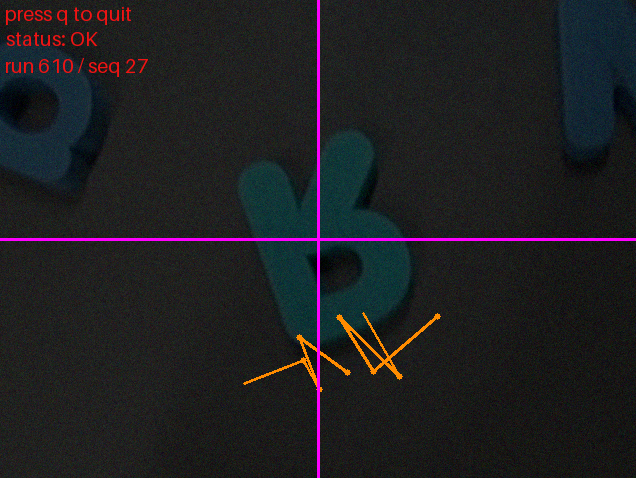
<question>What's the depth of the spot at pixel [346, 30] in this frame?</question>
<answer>7.3 inches</answer>
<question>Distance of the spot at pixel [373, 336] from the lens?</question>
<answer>7.0 inches</answer>
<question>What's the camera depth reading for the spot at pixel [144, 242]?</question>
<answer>7.3 inches</answer>
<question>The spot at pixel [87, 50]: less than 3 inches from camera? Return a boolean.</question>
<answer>false</answer>
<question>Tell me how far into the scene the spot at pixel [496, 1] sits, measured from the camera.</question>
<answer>7.2 inches</answer>
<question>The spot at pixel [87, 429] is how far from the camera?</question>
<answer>7.1 inches</answer>
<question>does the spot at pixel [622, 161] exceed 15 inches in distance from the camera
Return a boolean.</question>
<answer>false</answer>
